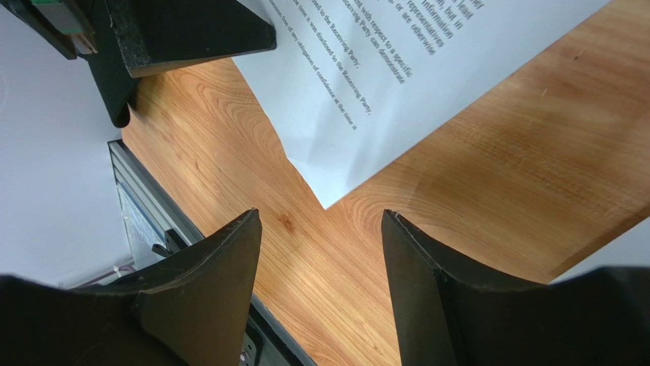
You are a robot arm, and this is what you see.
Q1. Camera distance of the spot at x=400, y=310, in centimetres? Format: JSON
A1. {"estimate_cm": 11.3}

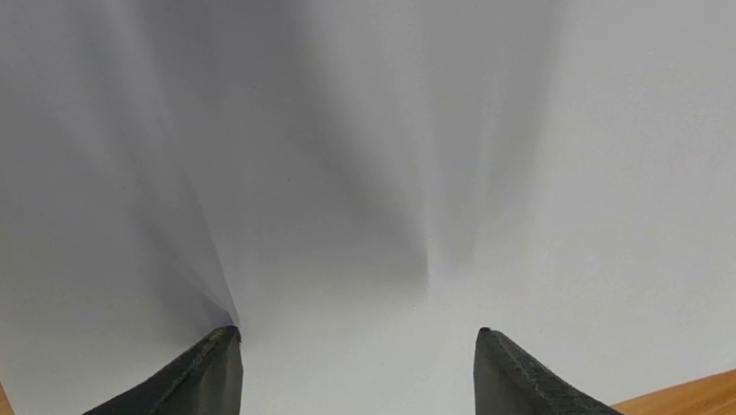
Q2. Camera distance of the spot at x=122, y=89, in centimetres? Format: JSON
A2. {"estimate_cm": 11.0}

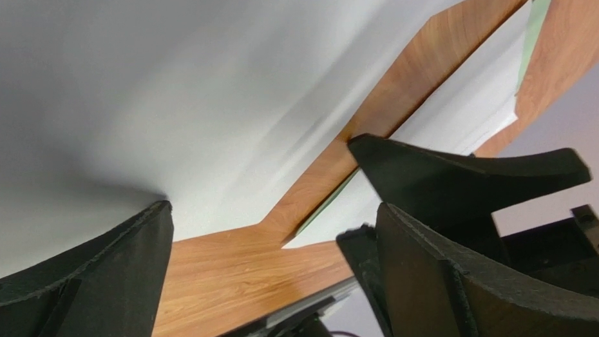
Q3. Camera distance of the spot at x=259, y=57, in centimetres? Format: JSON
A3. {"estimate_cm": 12.2}

